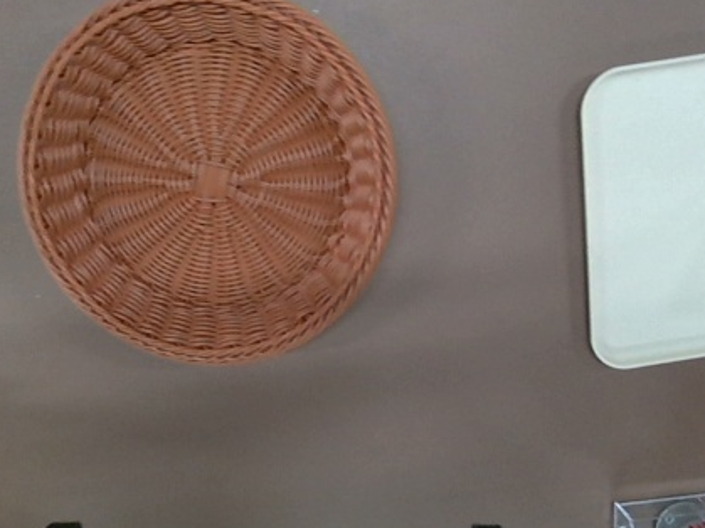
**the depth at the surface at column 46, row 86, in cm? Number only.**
49.0

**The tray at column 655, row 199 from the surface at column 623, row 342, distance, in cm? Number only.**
13.2

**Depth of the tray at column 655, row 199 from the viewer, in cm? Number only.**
58.8

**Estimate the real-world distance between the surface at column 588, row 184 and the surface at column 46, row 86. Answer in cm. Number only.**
44.5

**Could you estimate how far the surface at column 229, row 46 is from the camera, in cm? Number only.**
53.3

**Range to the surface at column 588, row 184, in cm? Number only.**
58.0

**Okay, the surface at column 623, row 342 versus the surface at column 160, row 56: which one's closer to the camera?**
surface at column 160, row 56

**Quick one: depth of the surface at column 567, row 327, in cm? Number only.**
60.8

